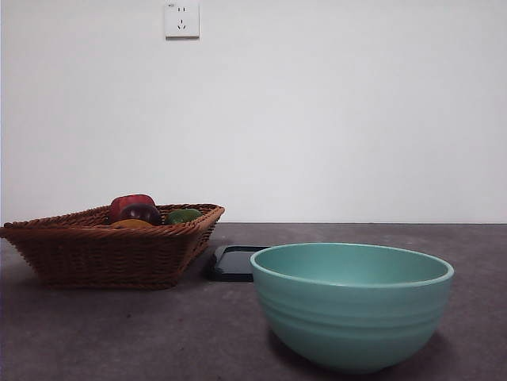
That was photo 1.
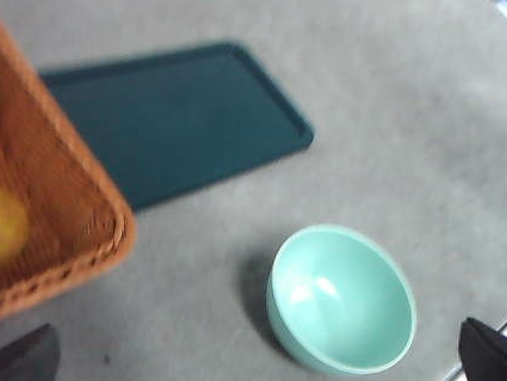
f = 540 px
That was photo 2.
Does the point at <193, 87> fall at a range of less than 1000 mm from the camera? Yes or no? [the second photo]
yes
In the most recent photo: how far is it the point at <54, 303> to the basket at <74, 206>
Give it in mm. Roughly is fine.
69
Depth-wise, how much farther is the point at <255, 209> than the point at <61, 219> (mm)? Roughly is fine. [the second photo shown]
101
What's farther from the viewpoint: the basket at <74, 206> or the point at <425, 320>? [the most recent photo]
point at <425, 320>
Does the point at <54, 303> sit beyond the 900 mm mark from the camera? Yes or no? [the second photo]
no
